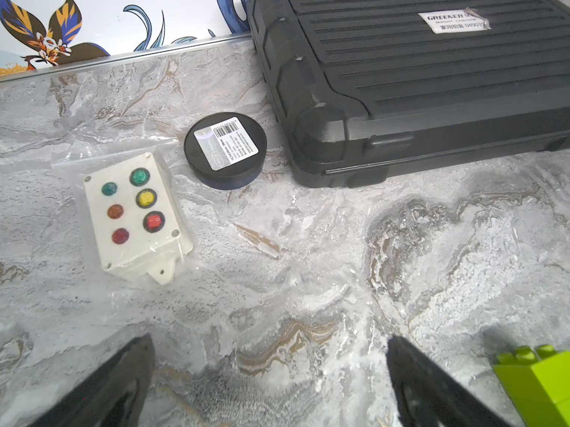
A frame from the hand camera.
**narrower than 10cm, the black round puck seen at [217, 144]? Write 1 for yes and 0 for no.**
1

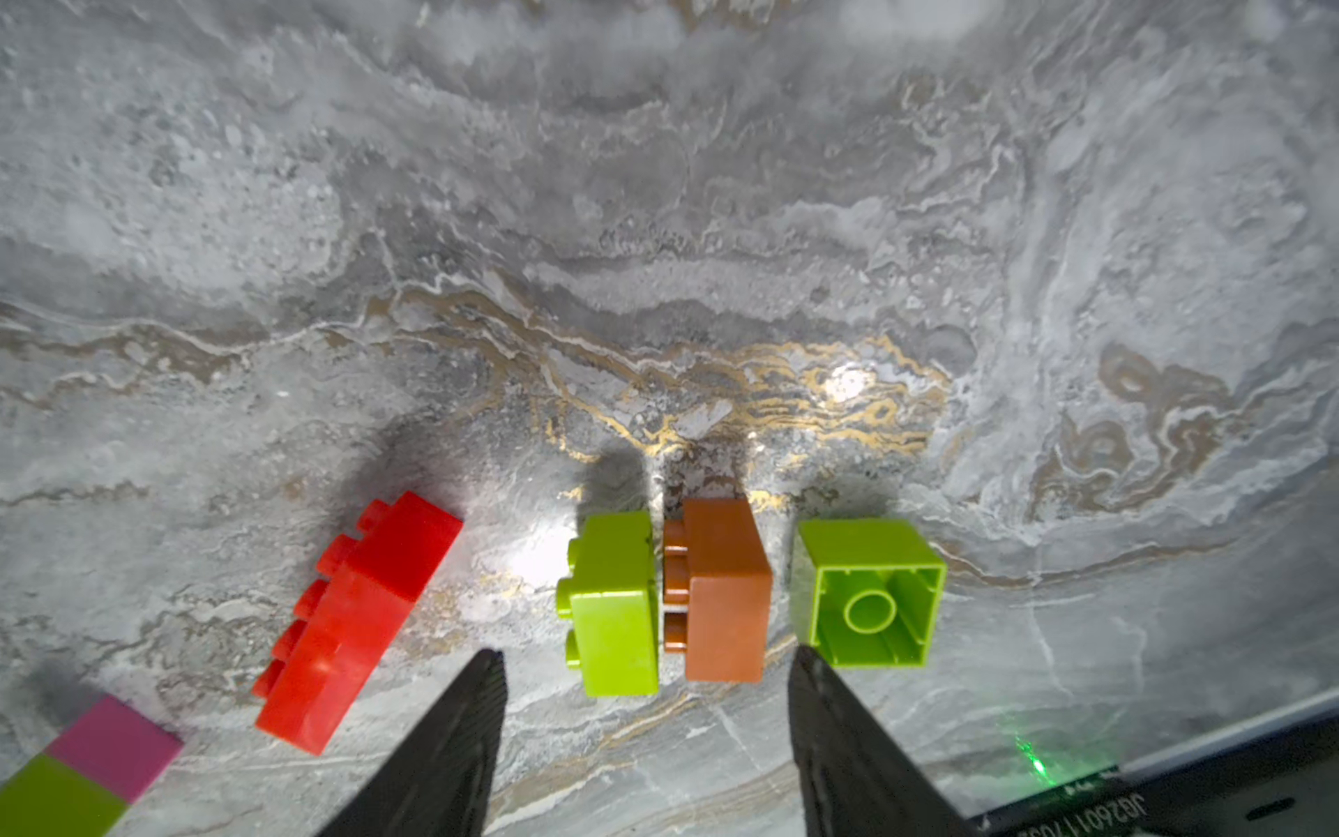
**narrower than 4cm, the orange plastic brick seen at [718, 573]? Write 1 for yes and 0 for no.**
1

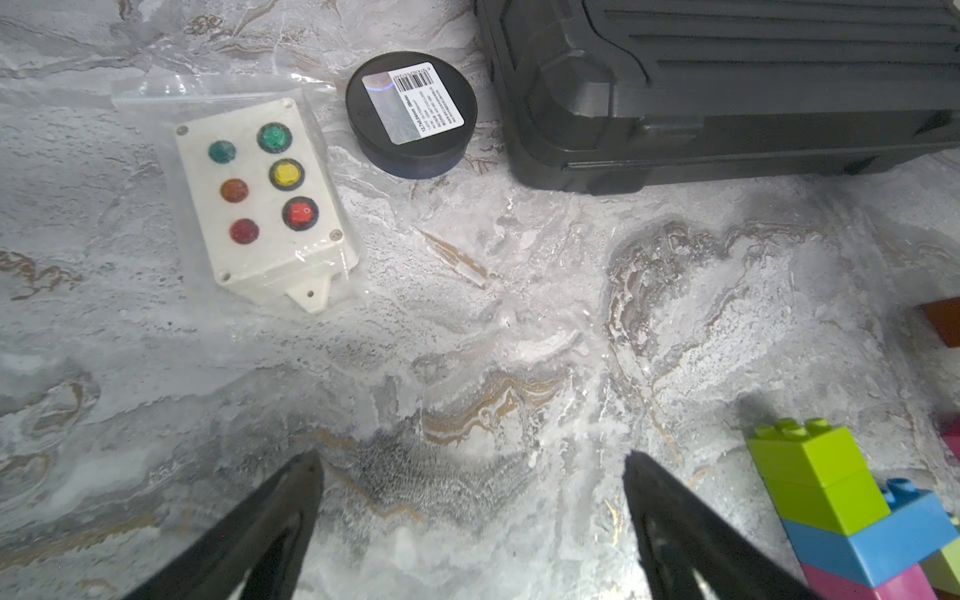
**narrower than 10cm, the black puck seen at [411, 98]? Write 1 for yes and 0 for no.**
1

